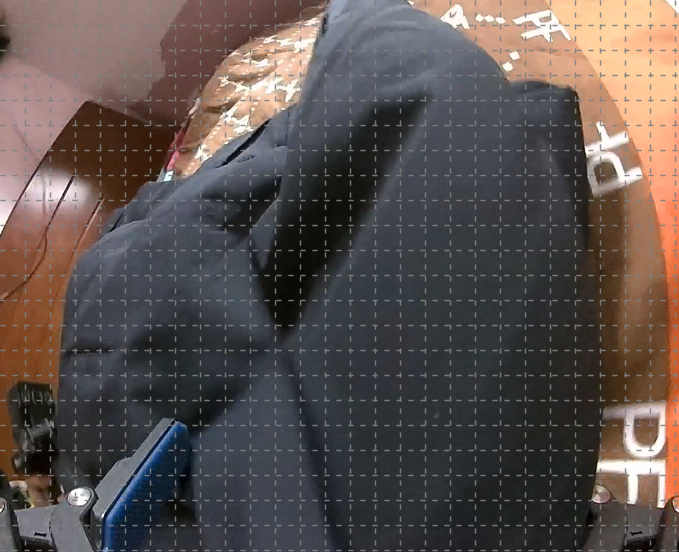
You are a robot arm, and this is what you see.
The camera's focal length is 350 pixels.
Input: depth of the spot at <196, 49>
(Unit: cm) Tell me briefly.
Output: Looks like 94.2 centimetres.
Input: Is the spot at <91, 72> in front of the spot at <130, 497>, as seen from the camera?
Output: no
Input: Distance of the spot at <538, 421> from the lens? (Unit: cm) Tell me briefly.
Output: 6.3 centimetres or so.
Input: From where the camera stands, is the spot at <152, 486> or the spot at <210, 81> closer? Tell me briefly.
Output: The spot at <152, 486> is closer to the camera.
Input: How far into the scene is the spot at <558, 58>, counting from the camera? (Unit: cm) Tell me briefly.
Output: 11.9 centimetres or so.
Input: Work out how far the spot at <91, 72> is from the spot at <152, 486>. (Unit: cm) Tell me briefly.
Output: About 153.7 centimetres apart.
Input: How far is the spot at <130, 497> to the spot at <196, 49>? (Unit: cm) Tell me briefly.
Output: My estimate is 127.9 centimetres.
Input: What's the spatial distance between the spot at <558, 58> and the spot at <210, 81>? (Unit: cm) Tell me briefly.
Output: About 81.2 centimetres.
